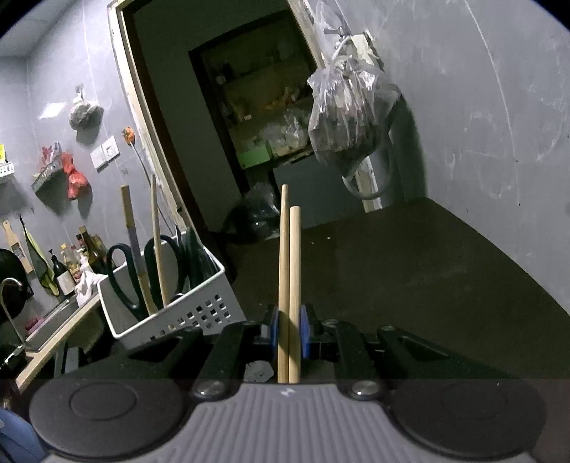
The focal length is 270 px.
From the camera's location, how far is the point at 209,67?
1.909 m

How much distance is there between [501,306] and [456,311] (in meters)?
0.063

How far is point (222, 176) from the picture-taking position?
2210mm

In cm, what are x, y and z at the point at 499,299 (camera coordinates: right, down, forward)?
(25.9, 6.2, 25.0)

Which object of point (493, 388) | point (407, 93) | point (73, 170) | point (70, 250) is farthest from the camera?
point (70, 250)

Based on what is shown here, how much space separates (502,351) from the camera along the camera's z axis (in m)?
0.193

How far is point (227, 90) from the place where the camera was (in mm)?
2000

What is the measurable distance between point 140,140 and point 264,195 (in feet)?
4.130

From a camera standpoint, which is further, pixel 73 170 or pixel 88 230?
pixel 88 230

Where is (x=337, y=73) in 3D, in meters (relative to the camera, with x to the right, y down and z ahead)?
(0.116, -0.432, 0.540)

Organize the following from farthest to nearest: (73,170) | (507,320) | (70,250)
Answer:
(70,250), (73,170), (507,320)

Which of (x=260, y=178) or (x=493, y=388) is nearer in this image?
(x=493, y=388)

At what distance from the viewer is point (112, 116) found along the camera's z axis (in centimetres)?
87.4

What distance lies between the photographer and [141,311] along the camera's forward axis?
0.225m

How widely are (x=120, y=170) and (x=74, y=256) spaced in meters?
0.585

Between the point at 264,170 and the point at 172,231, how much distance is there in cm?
132.3

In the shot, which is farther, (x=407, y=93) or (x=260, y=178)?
(x=260, y=178)

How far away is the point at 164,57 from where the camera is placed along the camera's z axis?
1.762 meters

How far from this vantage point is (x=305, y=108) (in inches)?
79.13

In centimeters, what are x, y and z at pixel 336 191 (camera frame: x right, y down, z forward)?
(23.4, -30.1, 132.8)

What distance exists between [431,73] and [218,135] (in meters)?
2.064

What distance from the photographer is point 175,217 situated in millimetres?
1058

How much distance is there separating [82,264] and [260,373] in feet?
4.239
